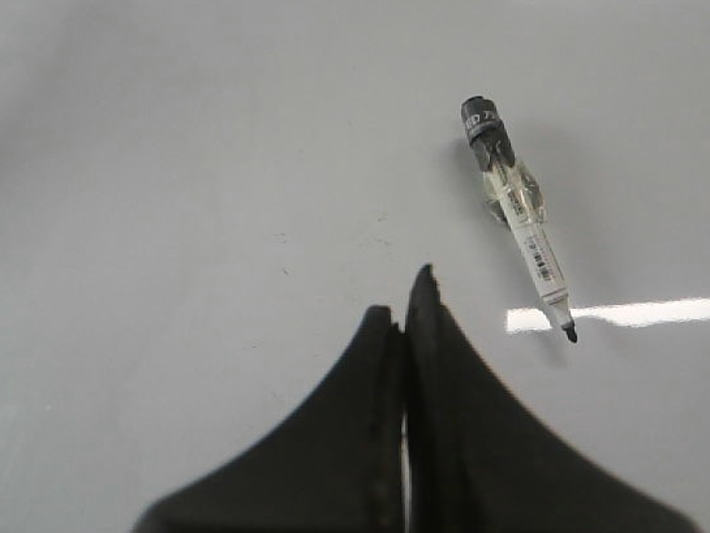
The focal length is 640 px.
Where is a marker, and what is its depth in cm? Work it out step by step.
Pixel: (519, 215)
Edge pixels: (480, 96), (557, 325)
Size in pixels = √((557 − 480)² + (325 − 96)²) = 242 px
True size ≈ 12.7 cm
Depth = focal length × true size ÷ size in pixels = 640 × 12.7 ÷ 242 = 33.6 cm
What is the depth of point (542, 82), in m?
0.373
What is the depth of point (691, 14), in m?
0.376
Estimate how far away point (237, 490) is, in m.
0.061
